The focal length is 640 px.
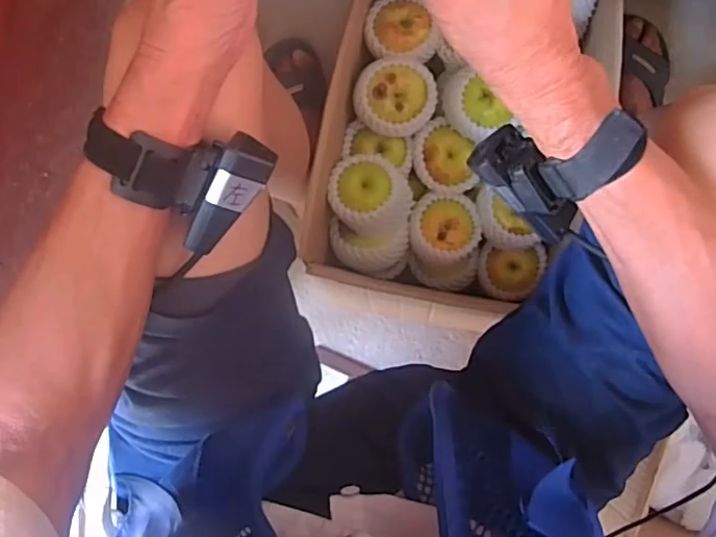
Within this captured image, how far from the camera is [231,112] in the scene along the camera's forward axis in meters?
0.37

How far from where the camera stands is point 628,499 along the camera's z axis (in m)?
0.59

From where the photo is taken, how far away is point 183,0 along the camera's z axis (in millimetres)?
281

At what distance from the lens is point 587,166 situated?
0.30 meters

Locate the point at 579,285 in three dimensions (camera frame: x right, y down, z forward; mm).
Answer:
(152, 14, 421)

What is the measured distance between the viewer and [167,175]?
31.5cm

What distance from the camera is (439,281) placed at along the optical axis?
73.9 centimetres

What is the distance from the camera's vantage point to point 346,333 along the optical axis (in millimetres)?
839

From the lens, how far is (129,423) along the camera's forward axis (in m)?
0.44

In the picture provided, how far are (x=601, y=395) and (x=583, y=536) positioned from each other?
0.10 metres

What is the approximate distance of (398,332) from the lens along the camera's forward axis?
0.84m

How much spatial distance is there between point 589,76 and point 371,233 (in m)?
0.38

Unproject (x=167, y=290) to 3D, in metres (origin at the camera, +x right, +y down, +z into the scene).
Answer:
(-0.117, 0.015, 0.383)

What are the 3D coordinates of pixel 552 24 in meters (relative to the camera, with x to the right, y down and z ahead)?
(0.093, -0.110, 0.271)
